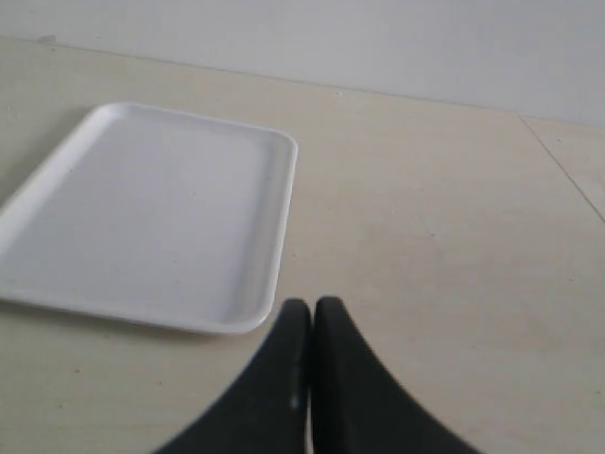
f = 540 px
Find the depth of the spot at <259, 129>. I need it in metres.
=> Roughly 0.535 m from the viewpoint.
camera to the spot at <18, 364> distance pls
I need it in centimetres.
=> I'd say 30.1 cm.
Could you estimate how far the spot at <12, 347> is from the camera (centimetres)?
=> Approximately 30.8 cm.
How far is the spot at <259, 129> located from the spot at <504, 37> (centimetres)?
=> About 32.4 cm apart.
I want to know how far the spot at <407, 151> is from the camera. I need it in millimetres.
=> The spot at <407, 151> sits about 568 mm away.
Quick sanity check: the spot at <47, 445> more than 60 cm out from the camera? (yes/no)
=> No.
